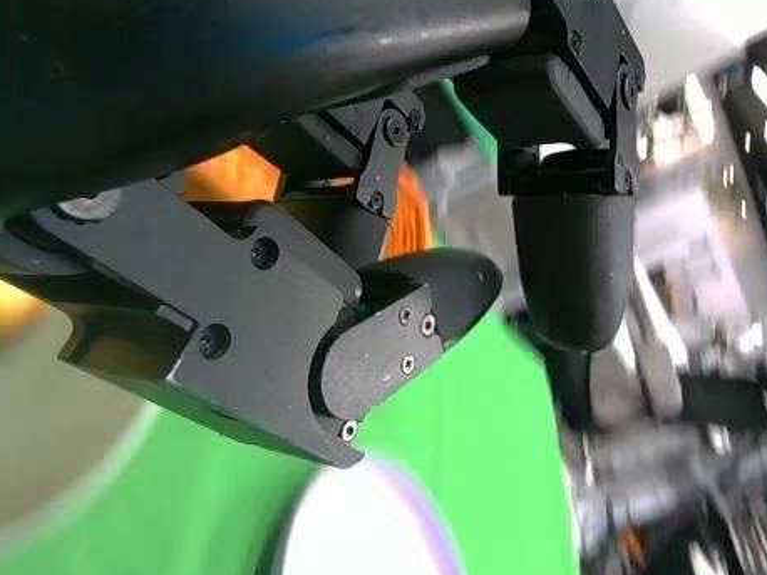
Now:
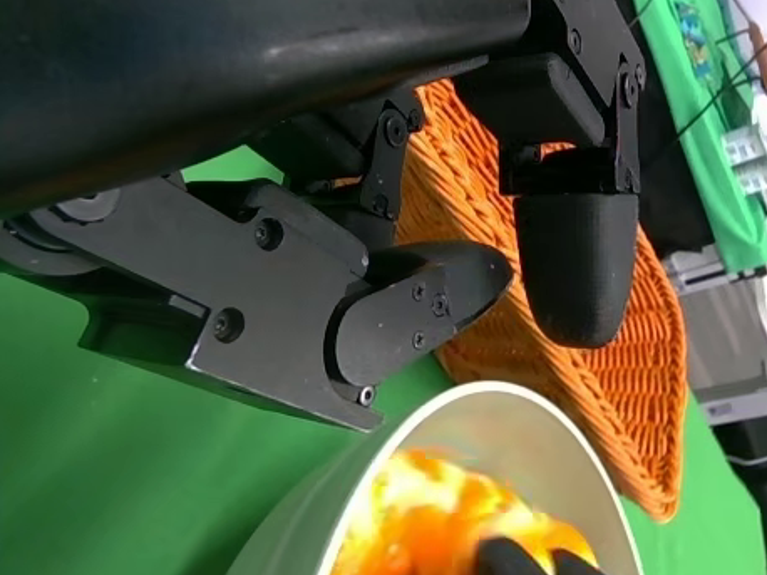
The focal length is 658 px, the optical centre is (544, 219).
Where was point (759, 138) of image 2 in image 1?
hidden
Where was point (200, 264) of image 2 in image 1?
on the gripper
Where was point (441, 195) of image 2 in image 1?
hidden
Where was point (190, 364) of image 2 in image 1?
on the gripper
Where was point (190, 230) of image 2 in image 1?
on the gripper
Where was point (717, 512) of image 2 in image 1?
[500, 372]
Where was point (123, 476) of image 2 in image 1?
out of view
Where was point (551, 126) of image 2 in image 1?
on the gripper
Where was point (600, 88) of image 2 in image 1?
on the gripper
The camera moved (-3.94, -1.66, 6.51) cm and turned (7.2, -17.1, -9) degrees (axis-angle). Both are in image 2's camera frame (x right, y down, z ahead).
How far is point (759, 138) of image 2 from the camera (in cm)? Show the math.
In image 1: hidden, so can't triangulate
Depth ≈ 99.7 cm
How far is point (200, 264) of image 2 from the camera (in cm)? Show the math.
In image 1: it moves with the camera, so can't triangulate
Depth ≈ 7.5 cm
